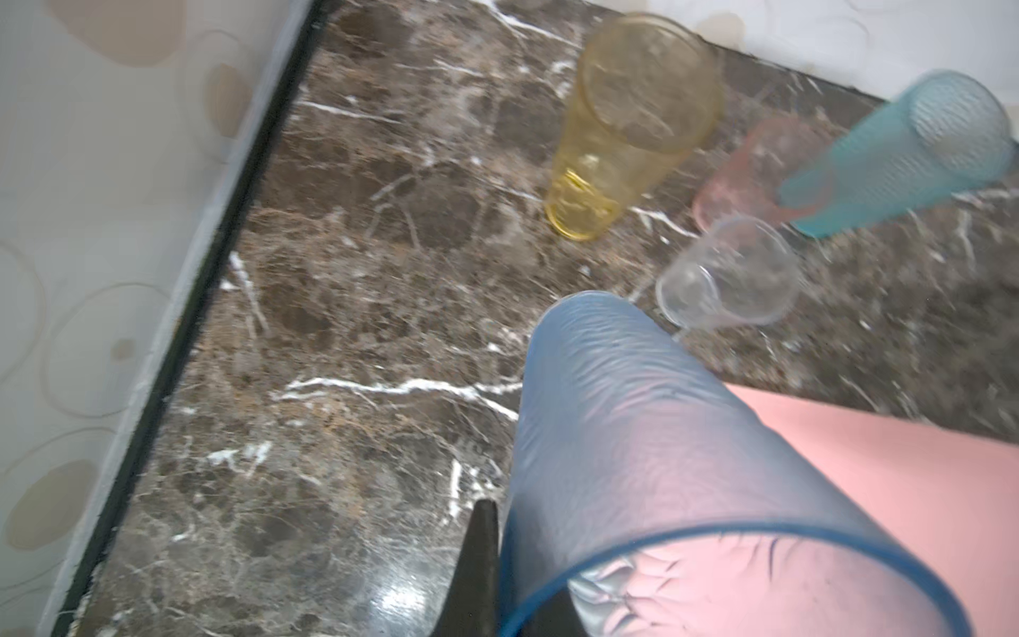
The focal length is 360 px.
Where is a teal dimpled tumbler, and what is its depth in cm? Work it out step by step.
Position in the image: (904, 138)
Edge pixels: (871, 113), (918, 207)
Size in the image = √((918 − 871)² + (207 − 113)²) = 105 px
Actual size ≈ 7.6 cm
Depth = focal length × actual size / size in the image = 360 × 7.6 / 105 = 26.1 cm
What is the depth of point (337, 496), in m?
0.271
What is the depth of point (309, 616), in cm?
25.6
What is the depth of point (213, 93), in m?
0.316
